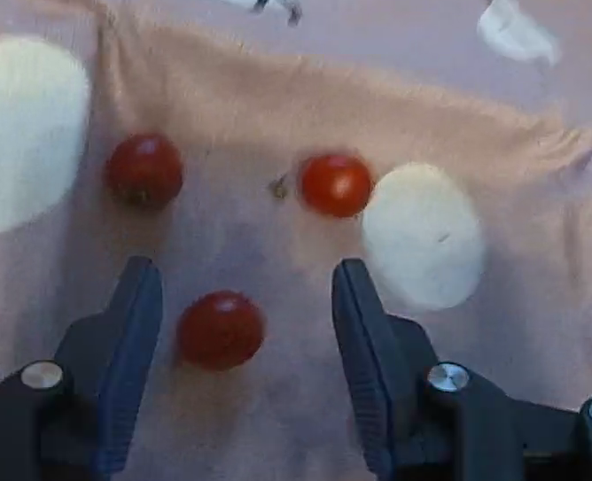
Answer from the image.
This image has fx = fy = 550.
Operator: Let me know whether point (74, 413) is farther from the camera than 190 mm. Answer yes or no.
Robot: No
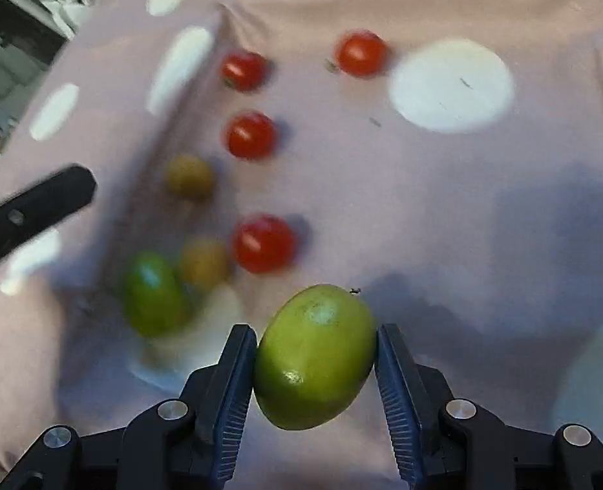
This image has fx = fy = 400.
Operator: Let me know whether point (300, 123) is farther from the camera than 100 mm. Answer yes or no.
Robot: Yes
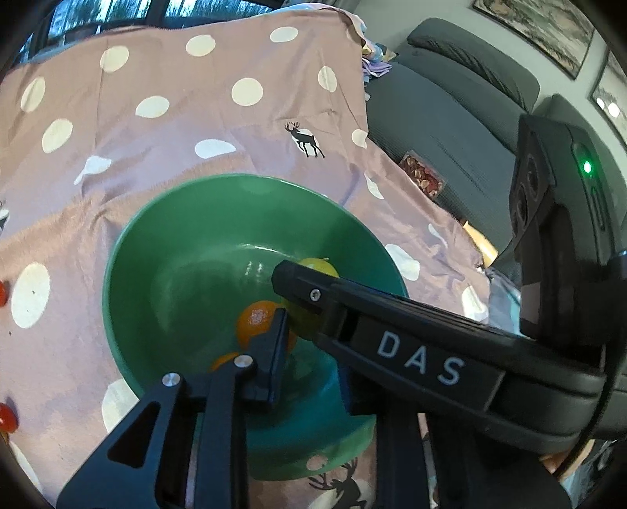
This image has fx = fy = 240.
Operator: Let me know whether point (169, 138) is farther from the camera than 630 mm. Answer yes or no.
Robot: No
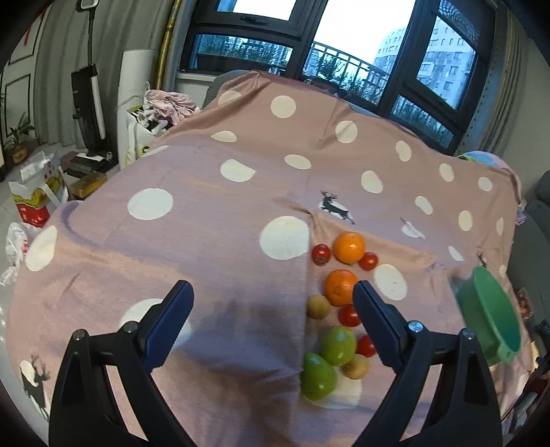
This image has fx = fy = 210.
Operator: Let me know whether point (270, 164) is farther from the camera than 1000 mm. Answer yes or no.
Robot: No
